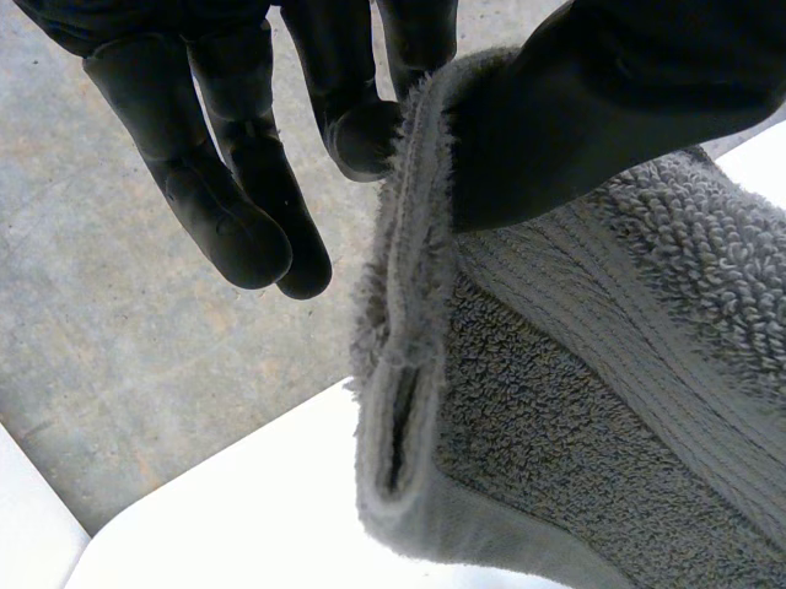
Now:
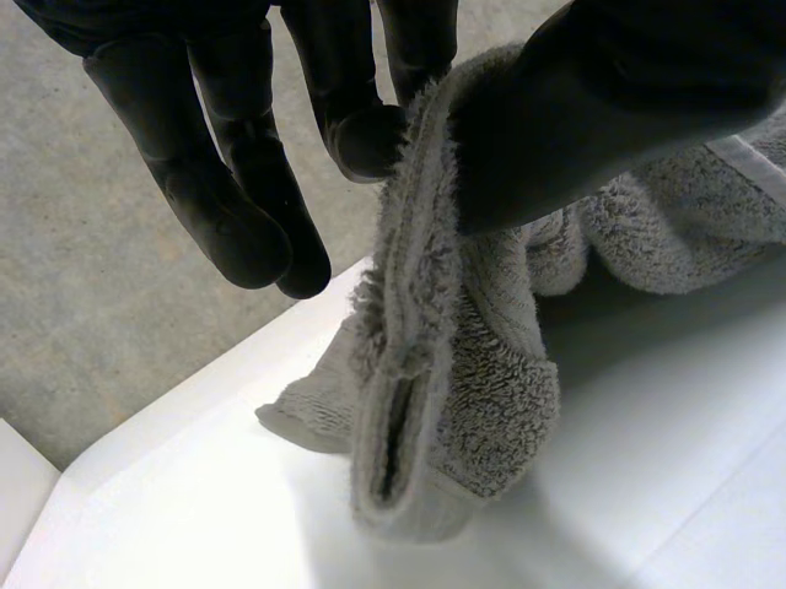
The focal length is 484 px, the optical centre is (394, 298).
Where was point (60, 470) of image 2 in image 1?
[90, 535]
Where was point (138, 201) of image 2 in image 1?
[195, 275]
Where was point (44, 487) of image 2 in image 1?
[74, 551]
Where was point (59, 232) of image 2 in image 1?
[120, 300]
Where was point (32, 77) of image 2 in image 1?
[116, 159]
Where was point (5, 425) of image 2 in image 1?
[44, 483]
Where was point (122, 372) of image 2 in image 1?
[161, 439]
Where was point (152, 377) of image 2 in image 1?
[189, 446]
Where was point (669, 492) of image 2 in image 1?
out of view
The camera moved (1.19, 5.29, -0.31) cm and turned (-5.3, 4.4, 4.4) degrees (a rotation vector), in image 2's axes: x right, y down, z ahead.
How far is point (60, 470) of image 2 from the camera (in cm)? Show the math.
Match in image 1: (90, 535)
Lens distortion: small
With the camera's turn undone = (90, 535) rotated by (5.3, -4.4, -4.4) degrees = (68, 516)
Shift in y = 516 − 470 = 46 px
Pixels from centre = 516 − 298 = 218 px
Depth = (focal length × move down − pixels from centre × move ahead) ÷ shift = (484 × 5.29 − 218 × (-0.31)) ÷ 46 = (2560.36 − (-67.58)) ÷ 46 = 2627.94 ÷ 46 = 57.1 cm
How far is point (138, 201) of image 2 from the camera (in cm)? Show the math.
Match in image 1: (195, 275)
Lens distortion: small
With the camera's turn undone = (195, 275) rotated by (5.3, -4.4, -4.4) degrees = (145, 246)
Shift in y = 246 − 201 = 45 px
Pixels from centre = 246 − 298 = -52 px
Depth = (focal length × move down − pixels from centre × move ahead) ÷ shift = (484 × 5.29 − (-52) × (-0.31)) ÷ 45 = (2560.36 − 16.12) ÷ 45 = 2544.24 ÷ 45 = 56.5 cm
